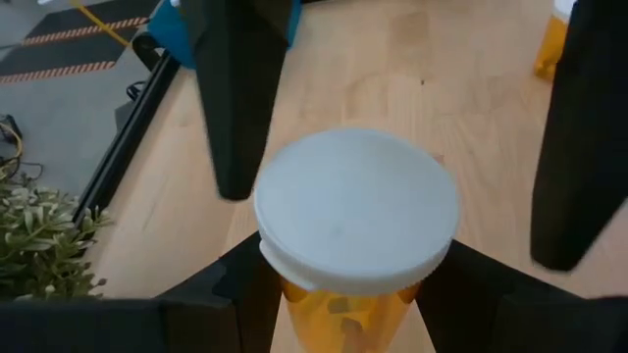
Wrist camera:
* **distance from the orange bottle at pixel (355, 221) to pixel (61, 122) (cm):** 264.8
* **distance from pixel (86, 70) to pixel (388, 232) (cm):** 298.8
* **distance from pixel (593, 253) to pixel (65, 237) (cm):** 31.4
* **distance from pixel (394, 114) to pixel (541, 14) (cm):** 19.5
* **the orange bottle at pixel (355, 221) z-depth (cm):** 6.5
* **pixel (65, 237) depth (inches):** 6.3
